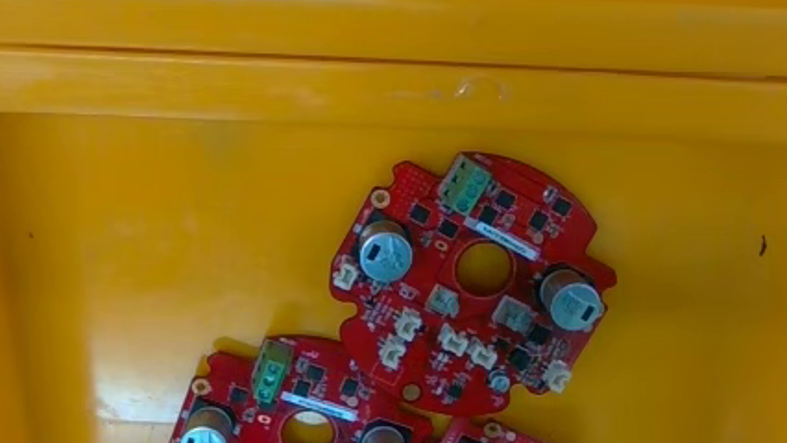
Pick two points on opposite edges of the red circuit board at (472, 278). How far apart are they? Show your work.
Real span ≈ 9.1 cm
Edge pixels: (406, 402), (531, 169)
Span in pixels = √((531 − 406)² + (402 − 169)²) = 264 px
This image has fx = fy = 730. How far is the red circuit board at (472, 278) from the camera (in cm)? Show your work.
Distance = focal length × real span / span in pixels = 730 × 9.1 / 264 = 25.2 cm
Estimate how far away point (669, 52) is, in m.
0.161
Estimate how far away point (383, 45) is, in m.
0.160
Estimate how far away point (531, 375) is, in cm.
25.0
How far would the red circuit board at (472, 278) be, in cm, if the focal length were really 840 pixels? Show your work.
Distance = focal length × real span / span in pixels = 840 × 9.1 / 264 = 29.0 cm
